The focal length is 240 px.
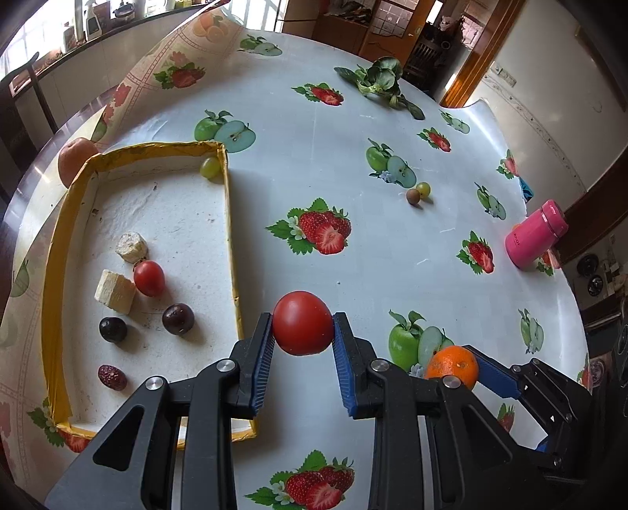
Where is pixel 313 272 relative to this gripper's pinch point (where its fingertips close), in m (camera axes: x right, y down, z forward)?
(0.011, -0.020, 0.109)

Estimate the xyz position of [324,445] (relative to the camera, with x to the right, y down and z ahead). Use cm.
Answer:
(1.9, 16.0, 16.0)

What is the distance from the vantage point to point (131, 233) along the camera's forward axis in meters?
0.199

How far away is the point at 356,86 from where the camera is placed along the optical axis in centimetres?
39.5

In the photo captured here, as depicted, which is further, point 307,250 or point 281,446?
point 307,250

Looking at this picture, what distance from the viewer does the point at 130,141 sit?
0.263 meters

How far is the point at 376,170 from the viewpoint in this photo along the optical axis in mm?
326

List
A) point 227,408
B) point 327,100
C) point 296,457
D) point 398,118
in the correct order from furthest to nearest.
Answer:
point 398,118 > point 327,100 > point 296,457 > point 227,408

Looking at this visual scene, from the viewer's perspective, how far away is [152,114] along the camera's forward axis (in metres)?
0.279

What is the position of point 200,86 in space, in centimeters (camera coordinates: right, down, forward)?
(-17.1, -28.7, 30.4)

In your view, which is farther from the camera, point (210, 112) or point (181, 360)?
point (210, 112)

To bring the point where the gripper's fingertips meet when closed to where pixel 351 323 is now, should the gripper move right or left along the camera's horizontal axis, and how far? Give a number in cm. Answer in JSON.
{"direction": "right", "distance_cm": 4.7}

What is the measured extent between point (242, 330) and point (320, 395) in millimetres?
90

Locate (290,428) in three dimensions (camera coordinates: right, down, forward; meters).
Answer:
(-0.010, 0.142, 0.164)

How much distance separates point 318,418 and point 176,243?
0.689 ft

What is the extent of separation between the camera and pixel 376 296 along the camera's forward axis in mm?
239

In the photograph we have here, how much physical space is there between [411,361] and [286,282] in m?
0.148

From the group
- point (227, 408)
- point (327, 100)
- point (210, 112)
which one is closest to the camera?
point (227, 408)

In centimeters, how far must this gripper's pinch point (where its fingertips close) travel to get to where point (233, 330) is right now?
9.1

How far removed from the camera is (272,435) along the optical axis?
0.159m

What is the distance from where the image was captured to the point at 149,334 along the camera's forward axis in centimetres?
17.5

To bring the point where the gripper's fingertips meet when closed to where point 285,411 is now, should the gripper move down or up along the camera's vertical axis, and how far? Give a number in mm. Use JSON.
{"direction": "down", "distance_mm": 93}

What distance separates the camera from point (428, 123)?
0.424 metres

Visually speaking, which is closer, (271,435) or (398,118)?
(271,435)

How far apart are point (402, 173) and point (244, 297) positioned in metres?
0.292

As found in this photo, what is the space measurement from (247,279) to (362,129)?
0.301 metres

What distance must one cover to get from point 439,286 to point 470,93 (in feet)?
7.110
